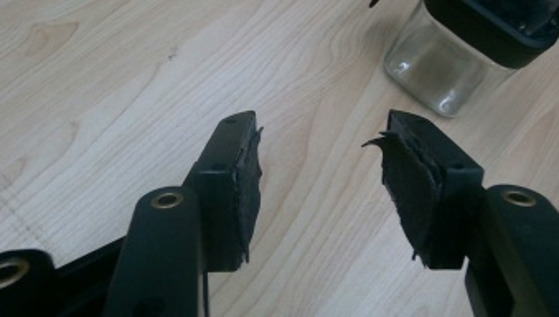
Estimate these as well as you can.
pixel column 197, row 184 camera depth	8.1 centimeters
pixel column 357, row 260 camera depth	21.7 centimeters
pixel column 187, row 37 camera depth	25.8 centimeters
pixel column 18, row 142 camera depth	21.6 centimeters
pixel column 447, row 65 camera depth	22.7 centimeters
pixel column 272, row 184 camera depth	22.7 centimeters
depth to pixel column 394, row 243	22.3 centimeters
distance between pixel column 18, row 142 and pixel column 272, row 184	15.1 centimeters
